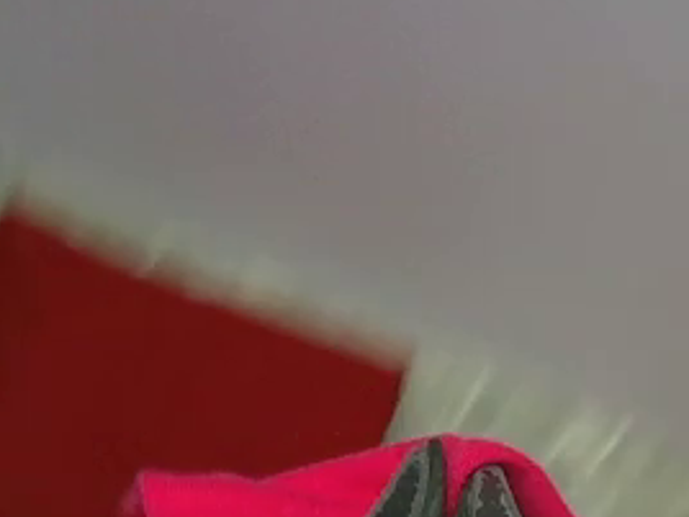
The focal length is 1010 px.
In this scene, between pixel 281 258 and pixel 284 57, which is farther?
pixel 281 258

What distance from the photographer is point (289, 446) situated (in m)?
0.546

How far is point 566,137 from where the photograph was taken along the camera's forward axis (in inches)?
21.74

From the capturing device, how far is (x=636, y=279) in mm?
598

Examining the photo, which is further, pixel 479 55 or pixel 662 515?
pixel 662 515

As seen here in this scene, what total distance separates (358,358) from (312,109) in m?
0.146

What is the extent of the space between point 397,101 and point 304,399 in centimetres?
17.4

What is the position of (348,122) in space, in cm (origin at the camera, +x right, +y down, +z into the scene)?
(0.4, -7.7, 59.6)

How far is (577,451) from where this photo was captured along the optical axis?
2.181 feet

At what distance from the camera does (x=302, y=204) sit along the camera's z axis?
2.128 ft

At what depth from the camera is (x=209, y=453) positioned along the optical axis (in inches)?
21.01

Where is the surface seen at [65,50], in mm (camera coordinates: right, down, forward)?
(-160, -120, 631)

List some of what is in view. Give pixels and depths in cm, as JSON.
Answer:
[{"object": "folded dark red shirt", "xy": [42, 402], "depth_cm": 52.4}]

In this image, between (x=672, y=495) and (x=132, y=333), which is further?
(x=672, y=495)

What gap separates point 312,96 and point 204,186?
4.35 inches

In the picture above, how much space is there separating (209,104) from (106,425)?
0.203 metres

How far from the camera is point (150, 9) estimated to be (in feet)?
1.941

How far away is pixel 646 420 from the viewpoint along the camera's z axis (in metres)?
0.672
